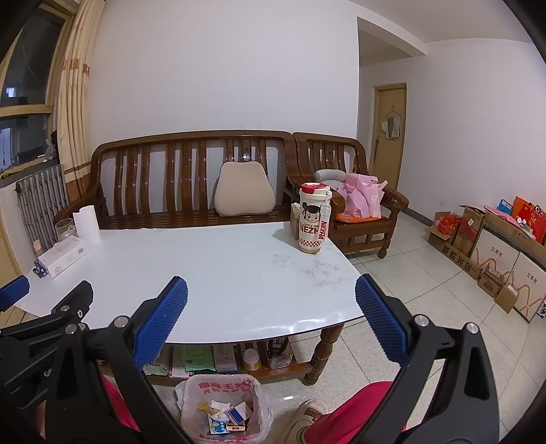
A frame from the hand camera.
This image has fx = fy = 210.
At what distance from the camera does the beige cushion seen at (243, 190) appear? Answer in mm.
1403 millimetres
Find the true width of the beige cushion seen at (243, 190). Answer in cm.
38.1 centimetres
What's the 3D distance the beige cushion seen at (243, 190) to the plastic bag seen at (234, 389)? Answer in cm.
116.8 centimetres
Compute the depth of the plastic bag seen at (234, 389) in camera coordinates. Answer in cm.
49.4 centimetres
